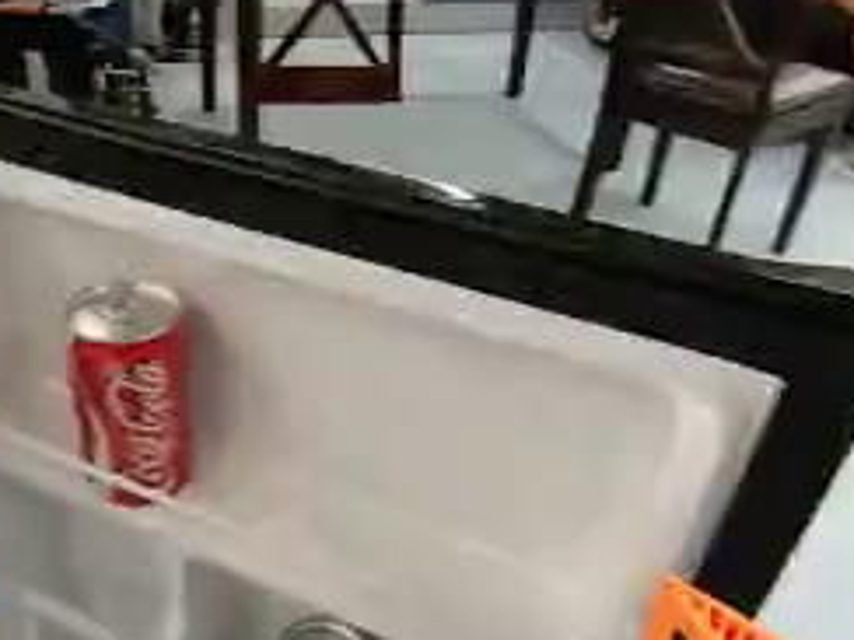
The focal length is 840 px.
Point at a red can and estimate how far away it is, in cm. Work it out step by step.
Pixel: (131, 326)
Edge pixels: (125, 281), (131, 480)
Size in pixels = √((131 − 125)² + (480 − 281)²) = 199 px
True size ≈ 9.6 cm
Distance from the camera = focal length × true size / size in pixels = 840 × 9.6 / 199 = 40.5 cm
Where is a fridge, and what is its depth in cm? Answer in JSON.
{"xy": [481, 414], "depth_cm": 36.2}
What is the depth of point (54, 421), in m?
0.46
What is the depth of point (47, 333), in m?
0.46
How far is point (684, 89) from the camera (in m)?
1.81
